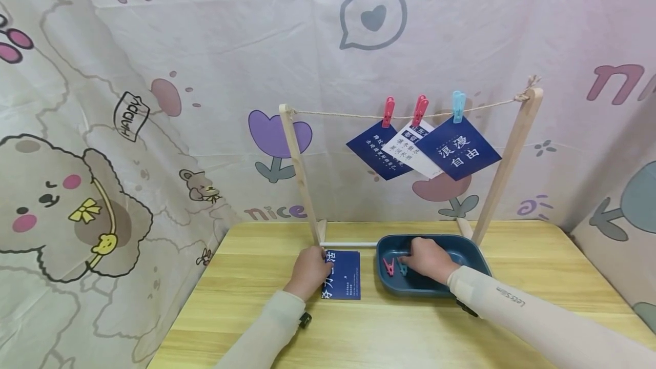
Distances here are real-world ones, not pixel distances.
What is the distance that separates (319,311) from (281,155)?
0.416m

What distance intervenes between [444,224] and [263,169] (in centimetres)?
55.2

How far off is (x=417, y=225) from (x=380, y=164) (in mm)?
324

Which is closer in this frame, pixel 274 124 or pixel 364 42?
pixel 364 42

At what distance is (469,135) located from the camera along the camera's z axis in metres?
0.425

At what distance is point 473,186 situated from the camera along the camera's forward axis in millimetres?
639

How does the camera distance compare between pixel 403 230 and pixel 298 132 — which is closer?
pixel 298 132

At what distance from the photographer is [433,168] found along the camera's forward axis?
0.491 metres

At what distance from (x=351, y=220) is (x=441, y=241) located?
0.897ft

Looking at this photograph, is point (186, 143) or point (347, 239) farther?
point (347, 239)

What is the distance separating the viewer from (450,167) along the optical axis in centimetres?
47.7

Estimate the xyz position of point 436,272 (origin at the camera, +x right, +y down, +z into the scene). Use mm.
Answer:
(210, 203, 487)

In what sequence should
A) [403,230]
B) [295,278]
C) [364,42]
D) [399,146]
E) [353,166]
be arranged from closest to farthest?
[364,42] → [399,146] → [295,278] → [353,166] → [403,230]

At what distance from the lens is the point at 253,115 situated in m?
0.513

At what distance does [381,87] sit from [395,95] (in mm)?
33

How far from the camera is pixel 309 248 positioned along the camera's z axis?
1.926 ft

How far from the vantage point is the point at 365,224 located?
0.764m

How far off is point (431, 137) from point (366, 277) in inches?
16.33

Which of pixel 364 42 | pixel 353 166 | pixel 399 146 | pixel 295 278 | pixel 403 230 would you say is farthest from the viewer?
pixel 403 230

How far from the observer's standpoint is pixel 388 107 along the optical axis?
1.326 ft

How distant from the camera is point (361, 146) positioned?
0.468m

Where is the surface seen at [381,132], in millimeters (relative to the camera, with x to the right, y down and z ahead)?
(87, -106, 443)

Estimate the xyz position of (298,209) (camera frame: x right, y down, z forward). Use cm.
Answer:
(-11.2, 9.0, 74.5)
